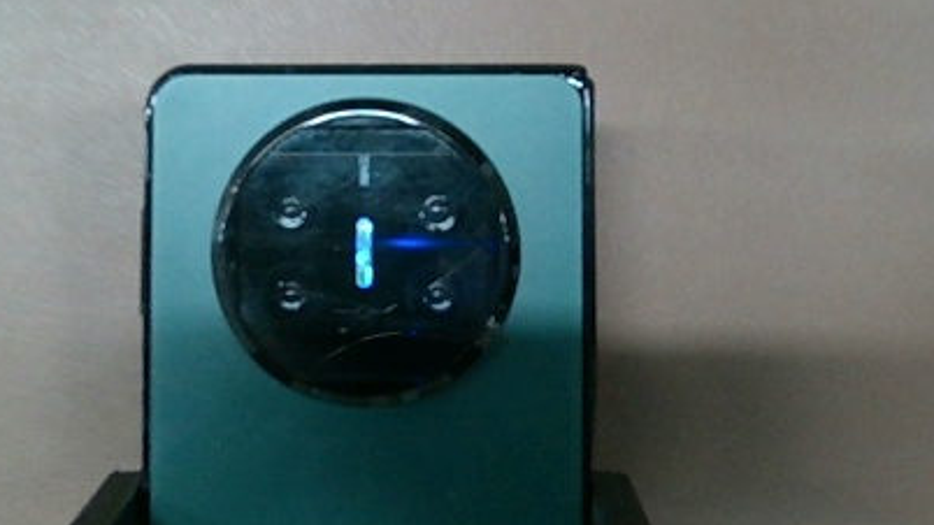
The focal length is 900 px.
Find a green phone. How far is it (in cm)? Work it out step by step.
Location: (365, 238)
Edge pixels: (145, 391), (591, 391)
Size in pixels = 591 - 145 = 446 px
Actual size ≈ 6.8 cm
Depth = focal length * actual size / size in pixels = 900 * 6.8 / 446 = 13.7 cm
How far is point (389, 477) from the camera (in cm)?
13.5
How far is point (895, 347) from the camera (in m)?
0.18
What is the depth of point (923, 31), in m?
0.19
